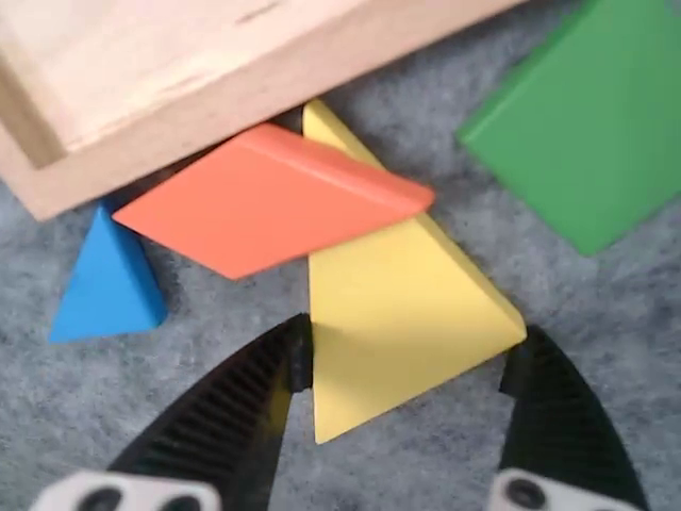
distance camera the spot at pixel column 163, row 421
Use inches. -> 3.5 inches
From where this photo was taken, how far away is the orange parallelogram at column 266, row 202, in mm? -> 99 millimeters
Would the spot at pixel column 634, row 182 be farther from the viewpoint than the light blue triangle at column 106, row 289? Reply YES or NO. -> NO
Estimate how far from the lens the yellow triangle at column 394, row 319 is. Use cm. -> 11.4 centimeters
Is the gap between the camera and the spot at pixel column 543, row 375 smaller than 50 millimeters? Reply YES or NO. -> NO
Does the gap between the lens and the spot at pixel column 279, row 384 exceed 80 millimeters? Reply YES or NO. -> YES
